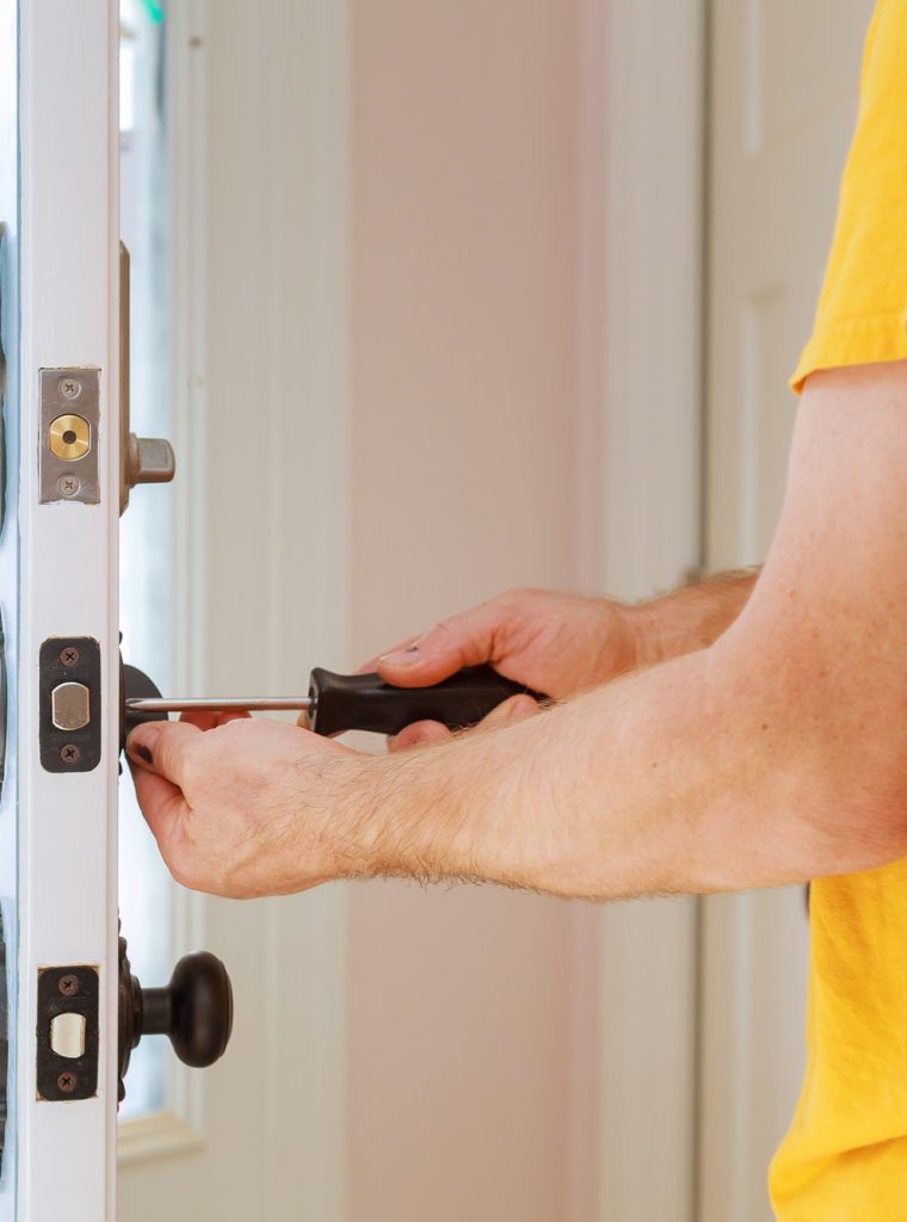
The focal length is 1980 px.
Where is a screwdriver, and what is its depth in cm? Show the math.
Position in the image: (361, 703)
Edge pixels: (127, 710), (541, 696)
Span in the image = √((541 − 127)² + (710 − 696)²) = 414 px
True span ≈ 20.5 cm
Depth = focal length × true span ÷ span in the image = 1980 × 20.5 ÷ 414 = 98.0 cm
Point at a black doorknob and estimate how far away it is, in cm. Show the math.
Position in the image: (178, 1011)
Edge pixels: (119, 1023), (233, 999)
Span in the image = √((233 − 119)² + (1023 − 999)²) = 116 px
True span ≈ 5.1 cm
Depth = focal length × true span ÷ span in the image = 1980 × 5.1 ÷ 116 = 87.1 cm
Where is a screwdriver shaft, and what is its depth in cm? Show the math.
Position in the image: (221, 703)
Edge pixels: (127, 705), (316, 703)
Span in the image = √((316 − 127)² + (705 − 703)²) = 189 px
True span ≈ 9.0 cm
Depth = focal length × true span ÷ span in the image = 1980 × 9.0 ÷ 189 = 94.3 cm
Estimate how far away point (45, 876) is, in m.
0.774
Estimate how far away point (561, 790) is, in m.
0.864
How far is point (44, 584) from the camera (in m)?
0.773
